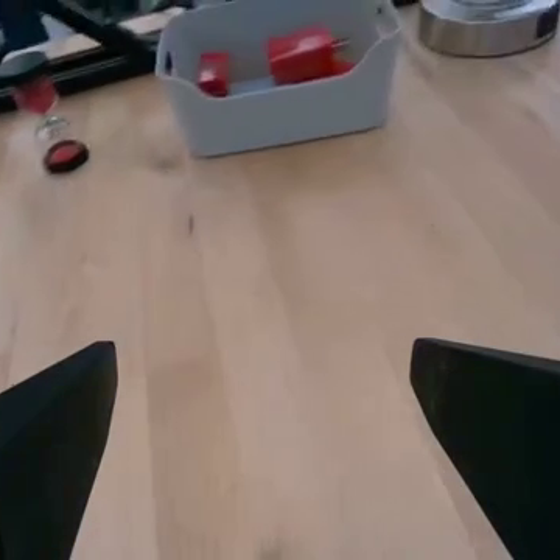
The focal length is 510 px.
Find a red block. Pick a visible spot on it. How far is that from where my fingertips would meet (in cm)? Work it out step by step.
Where the fingertips would meet: pixel (272, 365), depth ≈ 10.9 cm
Red block: pixel (304, 52), depth ≈ 42.7 cm
Forward = object depth − fingertip depth = 42.7 − 10.9 = 31.8 cm
Right of the fingertips ≈ 5.8 cm
Down from the fingertips ≈ -21.1 cm
Distance = √(forward² + right² + down²) = √(31.8² + 5.8² + (-21.1)²) = 38.6 cm
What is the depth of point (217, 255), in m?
0.370
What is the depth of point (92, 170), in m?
0.481
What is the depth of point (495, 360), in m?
0.084
